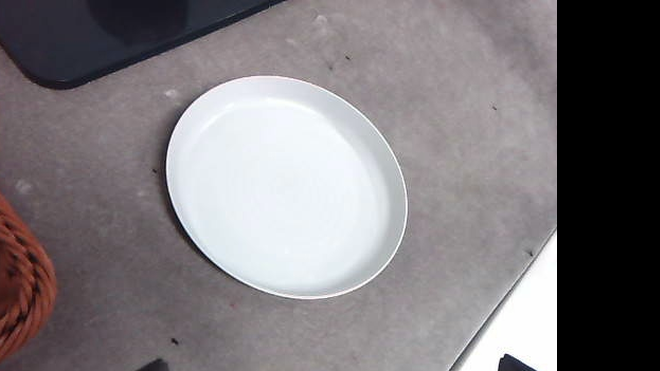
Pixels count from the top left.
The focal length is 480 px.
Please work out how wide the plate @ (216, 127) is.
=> Approx. 188 millimeters.
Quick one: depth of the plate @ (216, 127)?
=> Approx. 366 millimeters.
